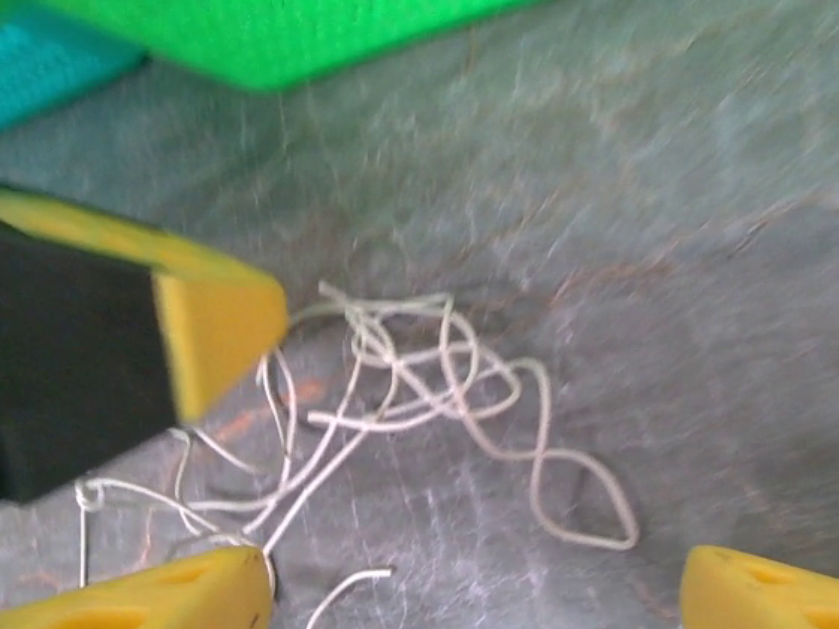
the green basket seen at x=251, y=44 distance from fingertips - 0.17 m
